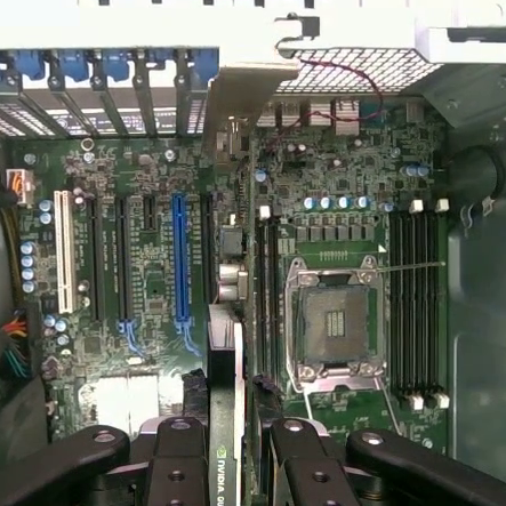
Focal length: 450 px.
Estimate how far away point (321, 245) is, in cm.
33.8
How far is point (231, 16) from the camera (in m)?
0.18
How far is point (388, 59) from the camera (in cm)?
21.3
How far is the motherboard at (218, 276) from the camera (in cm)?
33.6
